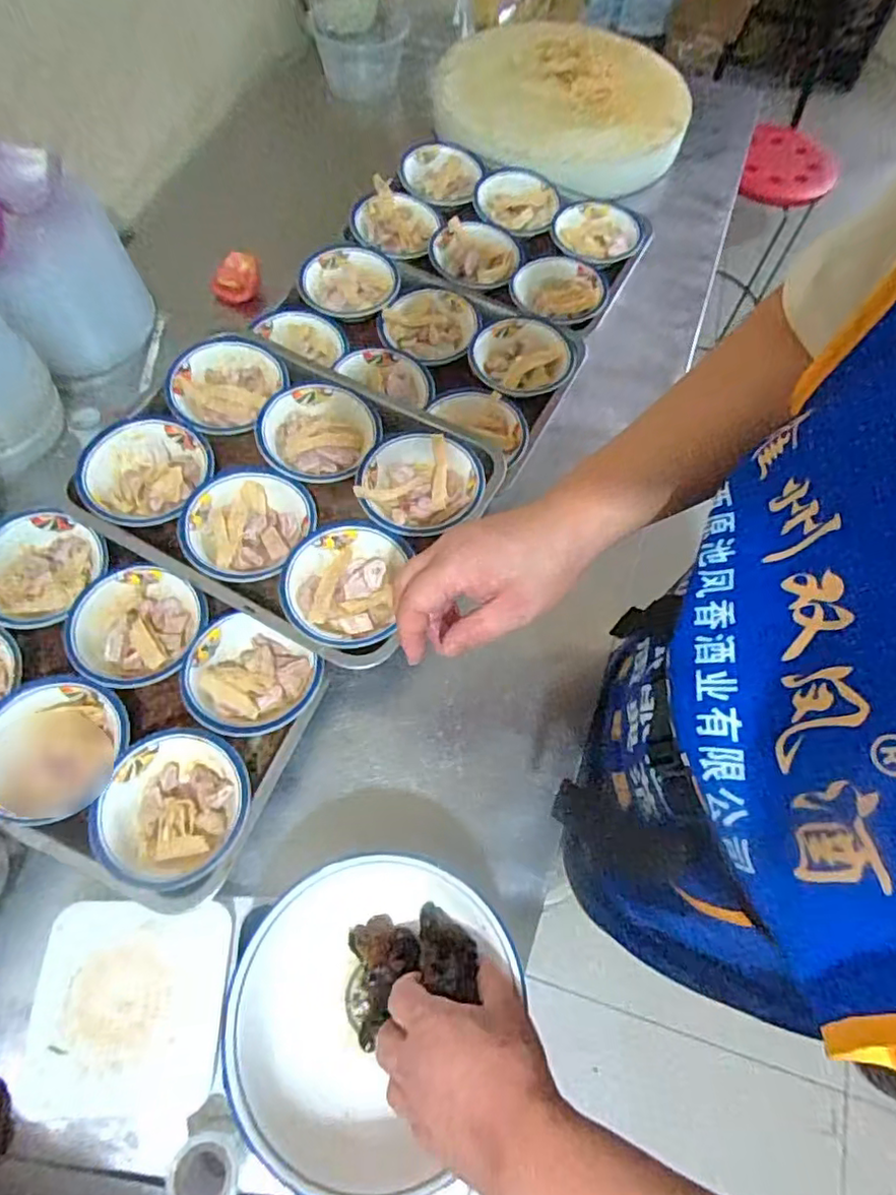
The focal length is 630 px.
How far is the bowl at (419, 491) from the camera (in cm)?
66.0
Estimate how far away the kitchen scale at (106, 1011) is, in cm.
48.6
